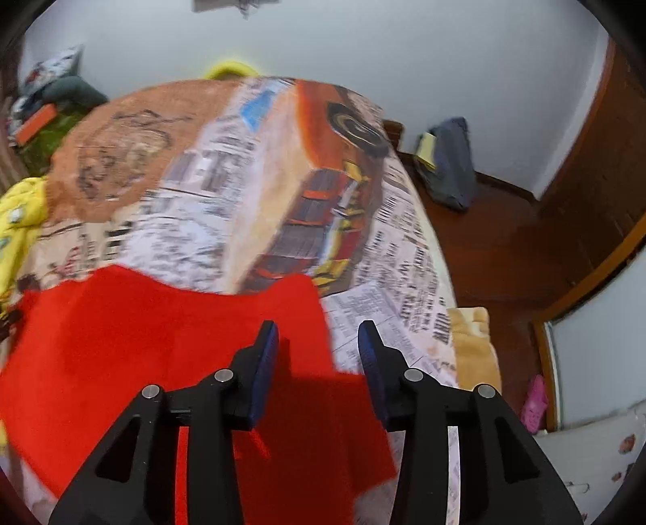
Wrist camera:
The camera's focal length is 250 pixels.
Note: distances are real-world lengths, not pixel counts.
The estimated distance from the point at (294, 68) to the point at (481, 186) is 1334 millimetres.
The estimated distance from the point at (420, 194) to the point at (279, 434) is 1298 millimetres.
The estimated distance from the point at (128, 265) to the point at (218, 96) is 421 millimetres.
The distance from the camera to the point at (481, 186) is 1328 millimetres.
